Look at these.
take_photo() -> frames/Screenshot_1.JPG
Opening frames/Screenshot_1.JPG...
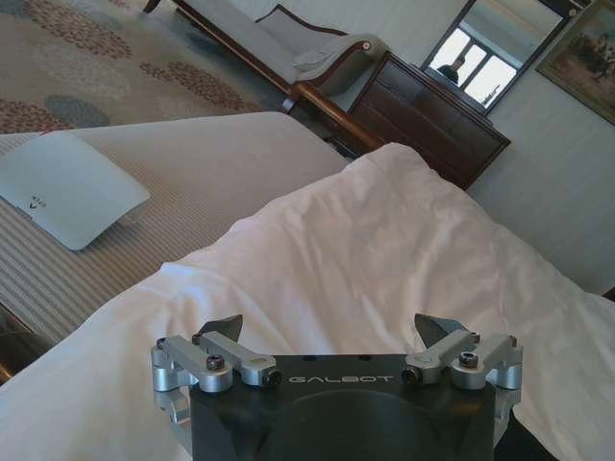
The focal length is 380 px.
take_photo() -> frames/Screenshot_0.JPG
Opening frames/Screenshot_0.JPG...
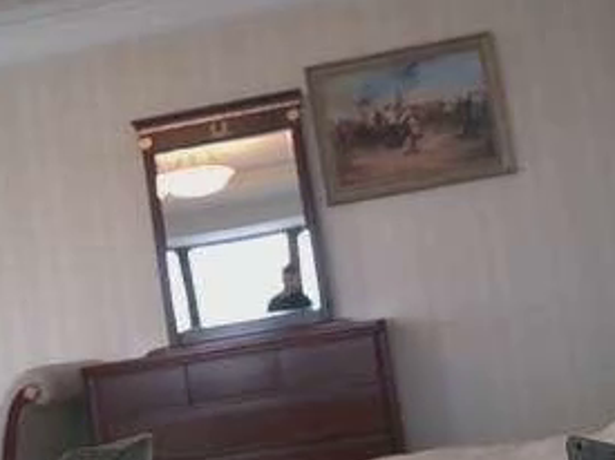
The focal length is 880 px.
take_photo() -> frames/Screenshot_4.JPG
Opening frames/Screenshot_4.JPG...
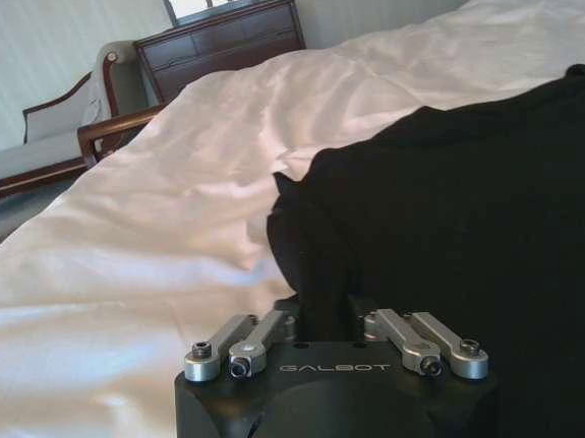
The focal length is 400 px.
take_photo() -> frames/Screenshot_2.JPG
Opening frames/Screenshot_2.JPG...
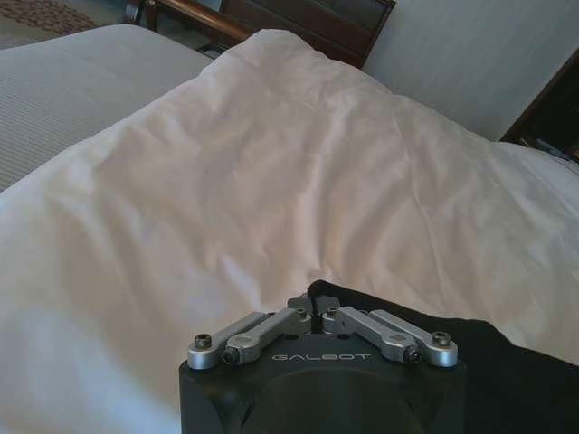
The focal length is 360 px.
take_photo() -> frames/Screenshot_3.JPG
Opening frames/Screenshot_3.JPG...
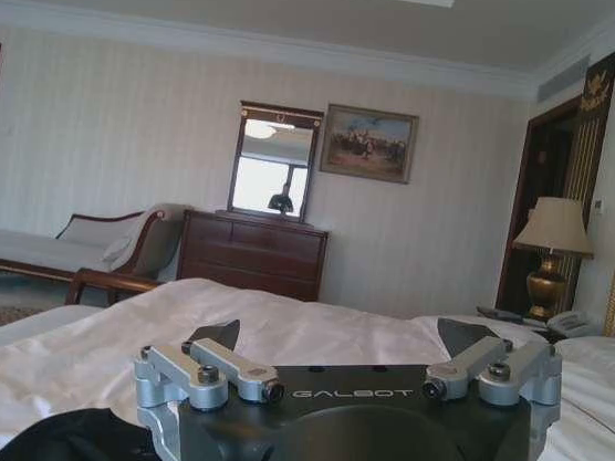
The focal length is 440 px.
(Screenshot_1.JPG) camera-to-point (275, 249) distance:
458 mm
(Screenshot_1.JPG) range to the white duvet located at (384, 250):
710 mm
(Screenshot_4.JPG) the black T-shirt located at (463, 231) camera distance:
244 mm
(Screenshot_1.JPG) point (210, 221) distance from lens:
777 mm
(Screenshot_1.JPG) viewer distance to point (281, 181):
1100 mm
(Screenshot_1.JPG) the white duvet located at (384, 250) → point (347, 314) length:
246 mm
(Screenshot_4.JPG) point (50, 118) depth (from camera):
3120 mm
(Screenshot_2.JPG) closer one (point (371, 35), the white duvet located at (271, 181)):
the white duvet located at (271, 181)
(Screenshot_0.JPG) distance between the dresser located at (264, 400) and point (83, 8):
1875 mm
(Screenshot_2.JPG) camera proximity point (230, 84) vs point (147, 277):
point (147, 277)
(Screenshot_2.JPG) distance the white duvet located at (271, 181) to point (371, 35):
2426 mm
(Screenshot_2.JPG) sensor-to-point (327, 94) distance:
943 mm
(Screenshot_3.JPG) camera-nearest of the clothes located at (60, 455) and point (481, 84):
the clothes located at (60, 455)
